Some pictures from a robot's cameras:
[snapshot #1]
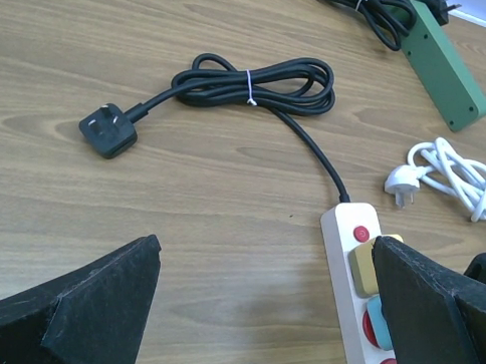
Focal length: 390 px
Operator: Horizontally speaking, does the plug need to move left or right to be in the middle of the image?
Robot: left
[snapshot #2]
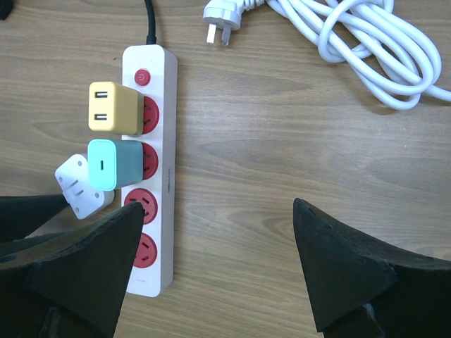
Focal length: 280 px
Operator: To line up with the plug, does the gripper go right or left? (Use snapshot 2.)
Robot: left
